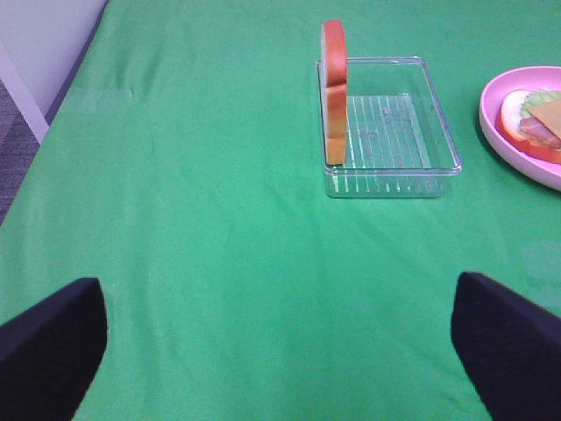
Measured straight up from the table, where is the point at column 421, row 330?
0.000 meters

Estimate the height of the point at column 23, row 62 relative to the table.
0.055 meters

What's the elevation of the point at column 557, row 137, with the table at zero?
0.035 meters

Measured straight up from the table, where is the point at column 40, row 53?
0.042 meters

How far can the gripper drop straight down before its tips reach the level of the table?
0.246 meters

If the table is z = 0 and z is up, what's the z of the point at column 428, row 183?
0.023 meters

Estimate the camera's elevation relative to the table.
0.359 meters

